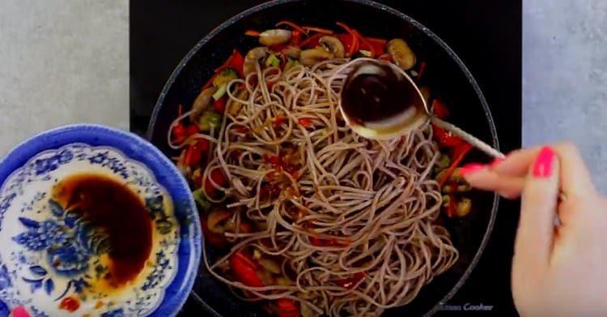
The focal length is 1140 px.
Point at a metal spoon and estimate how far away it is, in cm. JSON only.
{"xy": [400, 113], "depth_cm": 78.1}
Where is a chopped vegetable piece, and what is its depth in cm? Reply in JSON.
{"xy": [455, 164], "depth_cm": 81.4}
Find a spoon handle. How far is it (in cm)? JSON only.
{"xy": [468, 138], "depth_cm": 75.6}
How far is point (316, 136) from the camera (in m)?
0.81
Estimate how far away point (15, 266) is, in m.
0.77
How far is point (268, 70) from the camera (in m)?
0.82
